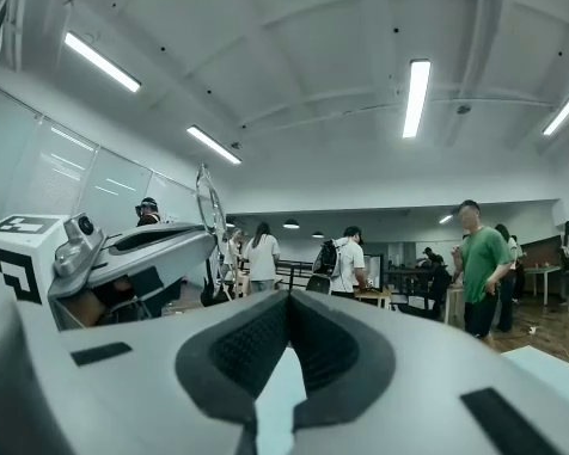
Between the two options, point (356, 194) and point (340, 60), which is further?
point (356, 194)

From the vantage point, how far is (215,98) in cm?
275.4

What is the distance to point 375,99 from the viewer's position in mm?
2385

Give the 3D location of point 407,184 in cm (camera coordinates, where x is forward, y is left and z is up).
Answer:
(316.2, -249.6, 82.2)

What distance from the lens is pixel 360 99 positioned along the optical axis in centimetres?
246.9

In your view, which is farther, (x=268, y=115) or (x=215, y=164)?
(x=215, y=164)

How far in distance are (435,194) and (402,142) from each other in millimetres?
1286

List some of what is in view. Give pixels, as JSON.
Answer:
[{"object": "glasses", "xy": [206, 201]}]

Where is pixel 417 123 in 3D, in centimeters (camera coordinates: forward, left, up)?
(169.3, -166.7, 125.0)

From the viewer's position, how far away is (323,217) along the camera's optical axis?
510.3cm

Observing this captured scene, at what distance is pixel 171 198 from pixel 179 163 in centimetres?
94.7

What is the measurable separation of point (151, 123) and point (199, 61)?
2096 mm

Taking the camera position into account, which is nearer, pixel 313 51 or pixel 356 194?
pixel 313 51

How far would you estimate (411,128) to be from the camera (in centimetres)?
180.7

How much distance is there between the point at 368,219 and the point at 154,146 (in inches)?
234.56

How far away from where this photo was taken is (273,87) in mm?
2488

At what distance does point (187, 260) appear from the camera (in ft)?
0.456

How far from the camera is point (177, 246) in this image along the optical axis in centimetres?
13.2
